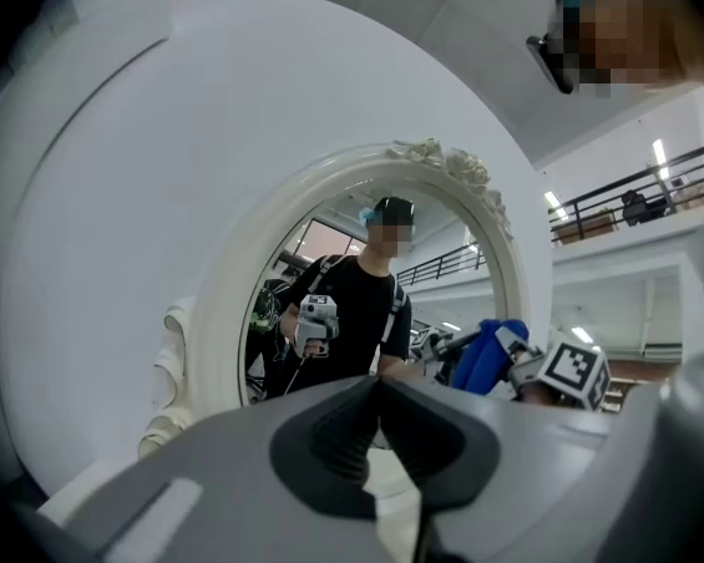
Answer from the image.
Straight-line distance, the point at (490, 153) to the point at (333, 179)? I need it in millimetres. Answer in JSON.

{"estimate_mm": 522}

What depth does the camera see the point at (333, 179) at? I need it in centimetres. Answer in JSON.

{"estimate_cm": 23.2}

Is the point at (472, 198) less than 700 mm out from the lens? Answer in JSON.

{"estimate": true}

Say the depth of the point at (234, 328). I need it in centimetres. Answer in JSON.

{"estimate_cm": 19.9}

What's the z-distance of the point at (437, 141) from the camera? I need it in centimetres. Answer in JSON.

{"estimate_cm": 25.9}

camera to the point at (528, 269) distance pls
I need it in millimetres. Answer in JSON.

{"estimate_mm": 373}

